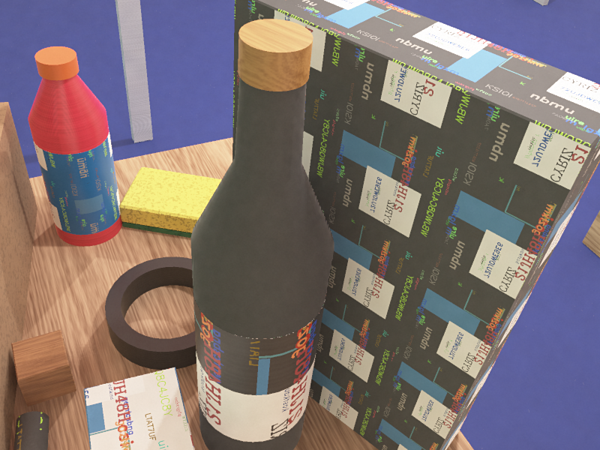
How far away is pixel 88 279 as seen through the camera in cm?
53.2

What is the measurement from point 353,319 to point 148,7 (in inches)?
104.94

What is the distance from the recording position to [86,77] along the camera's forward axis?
223.8 centimetres

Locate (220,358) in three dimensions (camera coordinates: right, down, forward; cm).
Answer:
(-4.5, 7.5, 33.8)

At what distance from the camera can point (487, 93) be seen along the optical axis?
251 millimetres

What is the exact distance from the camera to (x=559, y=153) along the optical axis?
23.7 centimetres

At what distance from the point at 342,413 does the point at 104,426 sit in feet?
0.560

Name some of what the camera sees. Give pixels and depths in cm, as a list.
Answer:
- bottle (261, 256): 28.6 cm
- sponge (166, 201): 57.5 cm

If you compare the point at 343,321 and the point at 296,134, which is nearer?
the point at 296,134

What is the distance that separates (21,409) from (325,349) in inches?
8.88

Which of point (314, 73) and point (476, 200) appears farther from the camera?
point (314, 73)

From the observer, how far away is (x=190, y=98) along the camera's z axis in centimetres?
219.3

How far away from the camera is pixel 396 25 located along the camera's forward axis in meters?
0.293

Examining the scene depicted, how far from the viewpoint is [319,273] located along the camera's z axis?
0.304 m

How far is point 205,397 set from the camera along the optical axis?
1.260 ft

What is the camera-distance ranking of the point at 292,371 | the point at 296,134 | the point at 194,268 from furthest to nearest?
the point at 292,371 > the point at 194,268 > the point at 296,134

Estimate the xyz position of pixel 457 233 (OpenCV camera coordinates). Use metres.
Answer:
(0.076, 0.004, 0.291)

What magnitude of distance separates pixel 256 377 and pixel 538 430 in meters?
1.179
